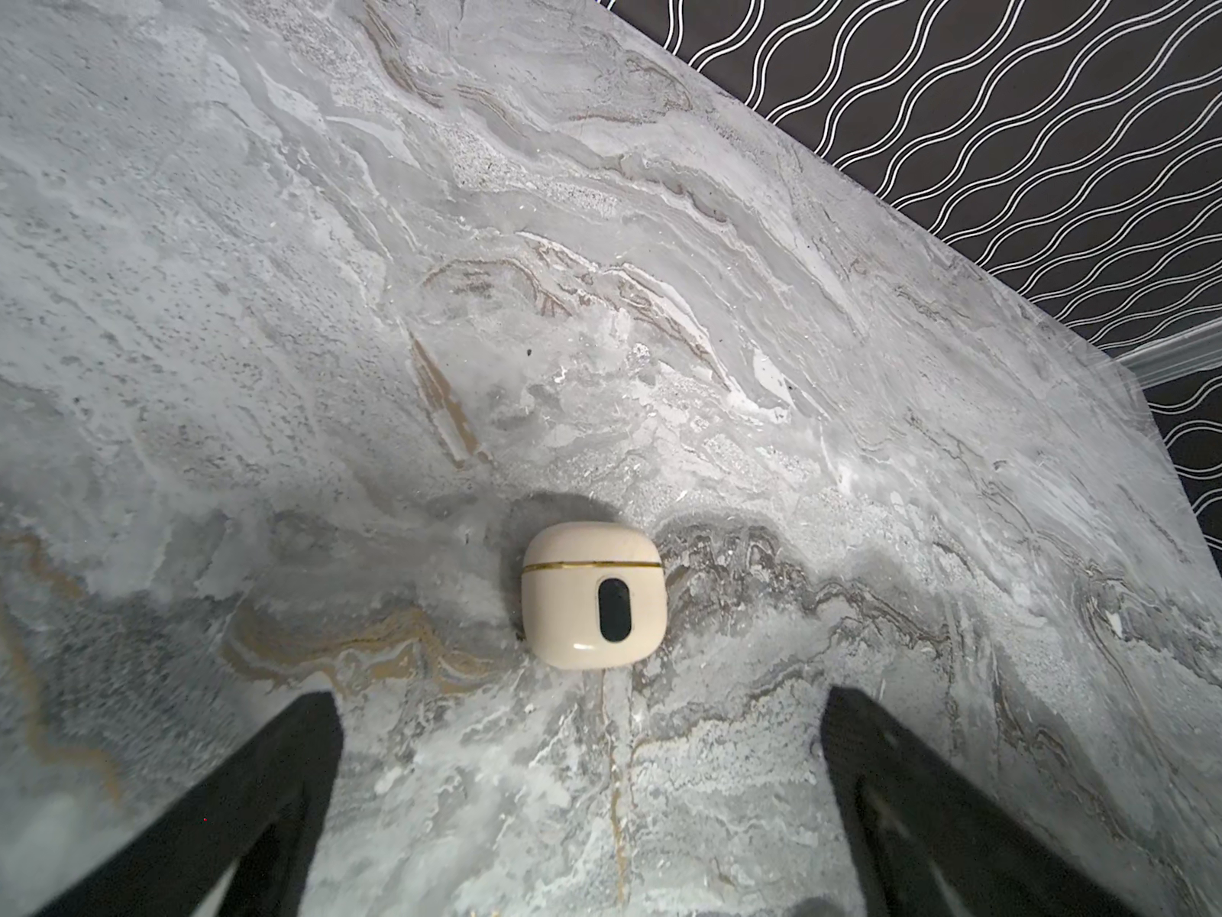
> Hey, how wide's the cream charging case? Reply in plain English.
I'd put it at 5.1 centimetres.
